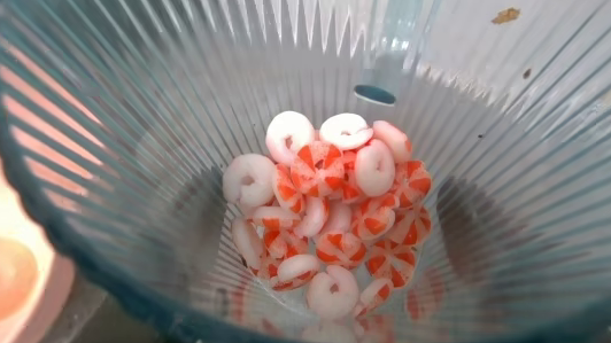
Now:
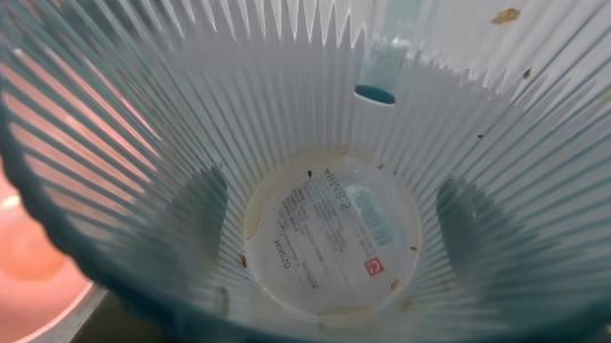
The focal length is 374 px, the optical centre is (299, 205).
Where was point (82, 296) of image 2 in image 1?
out of view
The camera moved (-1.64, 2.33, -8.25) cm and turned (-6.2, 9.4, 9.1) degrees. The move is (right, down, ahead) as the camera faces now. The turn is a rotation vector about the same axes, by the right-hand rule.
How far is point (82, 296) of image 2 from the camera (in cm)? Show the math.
Same point in image 1: out of view, so can't triangulate
Depth ≈ 21.8 cm
